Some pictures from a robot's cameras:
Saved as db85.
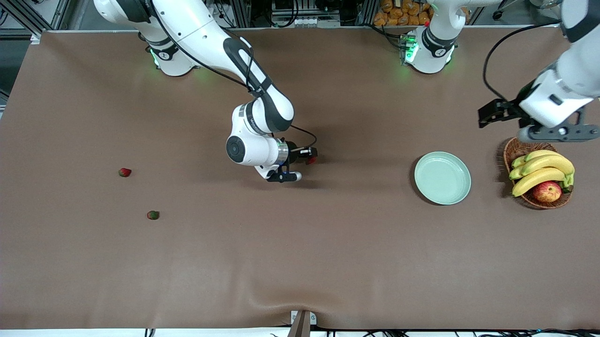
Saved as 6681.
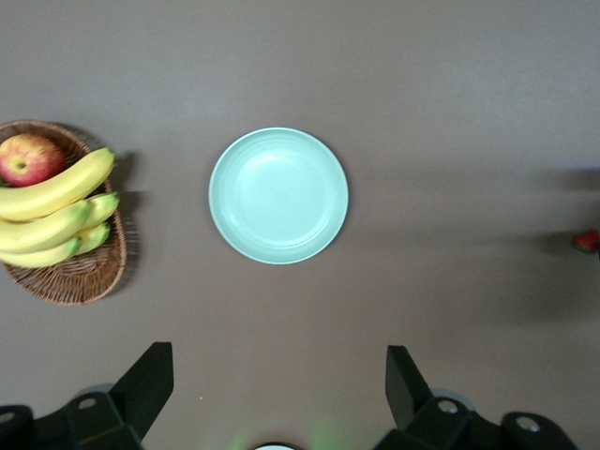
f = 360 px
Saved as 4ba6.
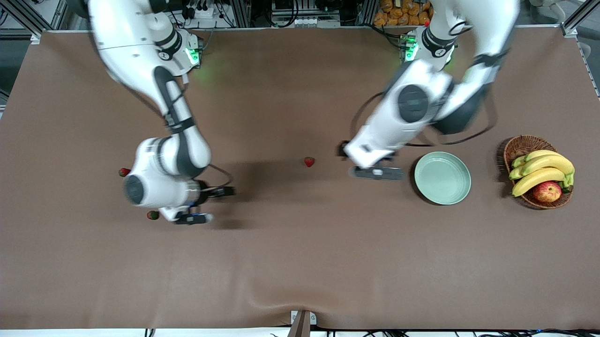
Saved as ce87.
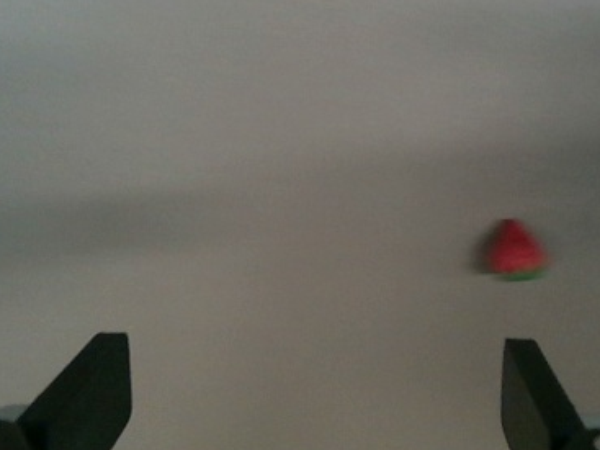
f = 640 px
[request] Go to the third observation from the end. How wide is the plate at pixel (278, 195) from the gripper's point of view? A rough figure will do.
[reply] 20cm
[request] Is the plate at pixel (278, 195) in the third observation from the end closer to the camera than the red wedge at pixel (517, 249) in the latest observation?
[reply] No
